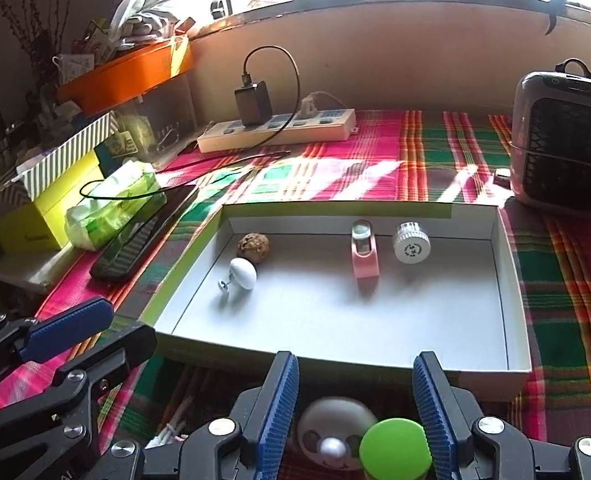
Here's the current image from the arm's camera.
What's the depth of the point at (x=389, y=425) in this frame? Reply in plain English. In this image, the depth of the point at (x=389, y=425) is roughly 13.5 centimeters.
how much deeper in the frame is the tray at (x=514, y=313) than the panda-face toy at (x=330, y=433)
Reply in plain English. The range offset of the tray at (x=514, y=313) beyond the panda-face toy at (x=330, y=433) is 2.4 centimeters.
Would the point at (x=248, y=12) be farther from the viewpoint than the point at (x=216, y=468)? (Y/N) Y
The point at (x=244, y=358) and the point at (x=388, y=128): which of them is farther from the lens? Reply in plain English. Comparing how far the point at (x=244, y=358) and the point at (x=388, y=128) are from the camera, the farther is the point at (x=388, y=128).
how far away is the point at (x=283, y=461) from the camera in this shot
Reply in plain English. The estimated depth of the point at (x=283, y=461) from the camera is 15.8 centimeters.
